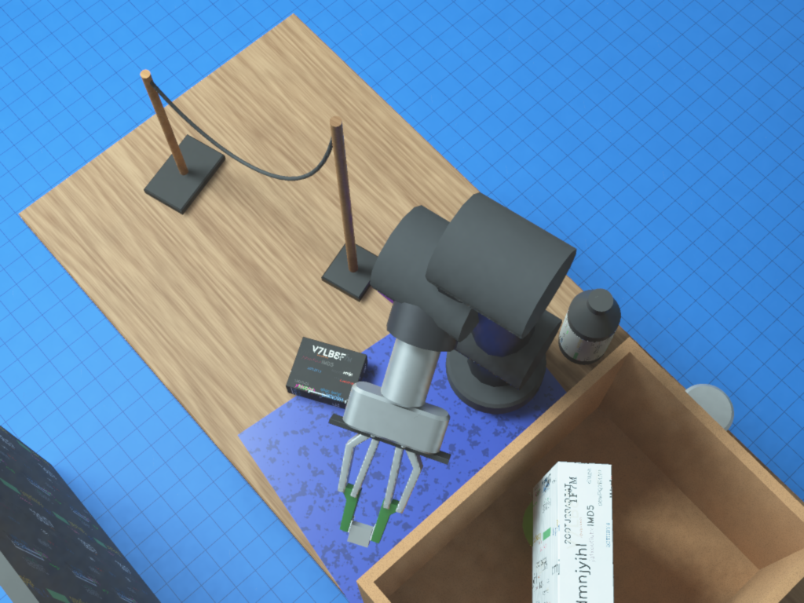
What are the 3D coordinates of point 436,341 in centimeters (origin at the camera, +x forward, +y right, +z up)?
(108.9, 3.5, -4.0)

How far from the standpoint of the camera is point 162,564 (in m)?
2.168

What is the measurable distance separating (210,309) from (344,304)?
0.591 ft

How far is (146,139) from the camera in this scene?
156.7cm

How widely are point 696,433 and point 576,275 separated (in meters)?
1.197

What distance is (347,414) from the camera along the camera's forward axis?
3.759 feet

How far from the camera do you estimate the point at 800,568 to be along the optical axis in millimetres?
1122

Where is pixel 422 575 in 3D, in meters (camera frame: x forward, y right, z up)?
(1.335, 0.025, -0.333)

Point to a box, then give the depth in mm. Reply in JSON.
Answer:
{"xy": [325, 372], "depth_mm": 1402}

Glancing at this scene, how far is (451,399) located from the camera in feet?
4.659

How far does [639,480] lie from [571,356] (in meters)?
0.179

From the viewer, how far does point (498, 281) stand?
98.4cm

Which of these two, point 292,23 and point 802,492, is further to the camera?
point 802,492

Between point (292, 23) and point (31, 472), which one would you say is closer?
point (292, 23)

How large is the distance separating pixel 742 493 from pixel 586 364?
0.288 metres

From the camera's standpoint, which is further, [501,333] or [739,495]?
[739,495]

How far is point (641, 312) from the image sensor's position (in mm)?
2360

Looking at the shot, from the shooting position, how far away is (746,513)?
125.0 centimetres

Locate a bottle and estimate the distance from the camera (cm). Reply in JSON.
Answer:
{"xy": [589, 326], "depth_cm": 133.3}
